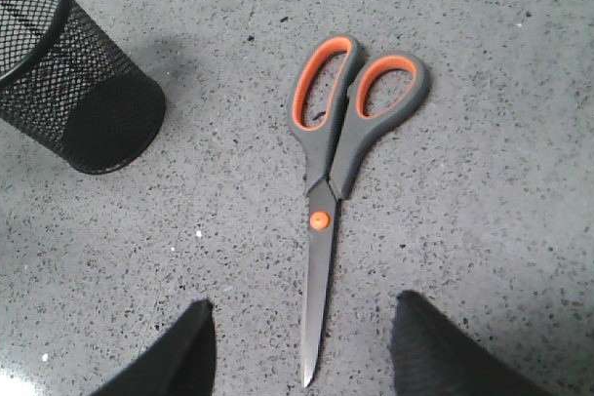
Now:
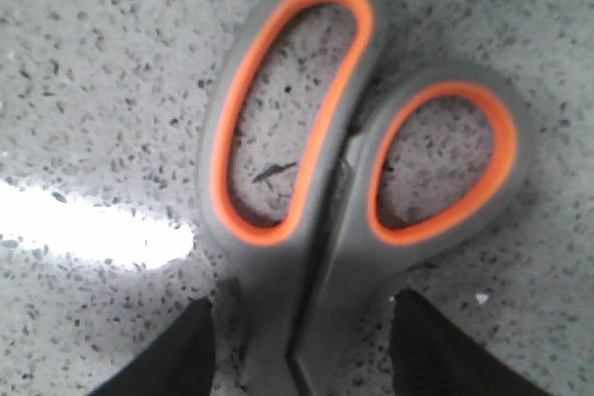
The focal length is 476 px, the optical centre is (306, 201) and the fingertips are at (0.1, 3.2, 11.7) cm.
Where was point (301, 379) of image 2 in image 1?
[334, 190]
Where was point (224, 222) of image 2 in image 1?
[297, 125]
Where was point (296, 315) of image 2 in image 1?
[329, 159]
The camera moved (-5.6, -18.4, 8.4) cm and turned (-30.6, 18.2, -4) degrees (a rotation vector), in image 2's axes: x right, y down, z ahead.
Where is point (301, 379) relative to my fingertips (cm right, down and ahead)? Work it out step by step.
Same point in image 1: (334, 190)
Lens distortion: small
Without the rotation = (334, 190) rotated by (30.6, -18.2, 4) degrees = (178, -107)
Shift in y = -107 - 379 = -486 px
Pixels from centre = -107 - 201 = -308 px
Depth = (focal length * move down - pixels from centre * move ahead) / shift = (476 * (-18.4) - (-308) * 8.4) / (-486) = (-8758.4 - (-2587.2)) / (-486) = -6171.2 / (-486) = 12.7 cm
Right of the camera = (x - centre x) * depth / focal length = (301 - 306) * 12.7 / 476 = -0.1 cm
Down from the camera = (y - centre y) * depth / focal length = (379 - 201) * 12.7 / 476 = 4.7 cm
From the fingertips = (right, down, depth) - fingertips = (-0.1, 4.7, 12.7) - (0.1, 3.2, 11.7) = (-0.2, 1.5, 1.0) cm
Between the fingers? maybe
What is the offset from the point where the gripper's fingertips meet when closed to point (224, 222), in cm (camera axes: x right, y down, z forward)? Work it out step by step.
Same point in image 1: (297, 125)
Lens distortion: small
Without the rotation = (297, 125) rotated by (30.6, -18.2, 4) degrees = (127, -222)
Shift in y = -222 - 222 = -444 px
Pixels from centre = -222 - 201 = -423 px
Depth = (focal length * move down - pixels from centre * move ahead) / shift = (476 * (-18.4) - (-423) * 8.4) / (-444) = (-8758.4 - (-3553.2)) / (-444) = -5205.2 / (-444) = 11.7 cm
Right of the camera = (x - centre x) * depth / focal length = (224 - 306) * 11.7 / 476 = -2.0 cm
Down from the camera = (y - centre y) * depth / focal length = (222 - 201) * 11.7 / 476 = 0.5 cm
From the fingertips = (right, down, depth) - fingertips = (-2.0, 0.5, 11.7) - (0.1, 3.2, 11.7) = (-2.1, -2.7, 0.0) cm
Between the fingers? no
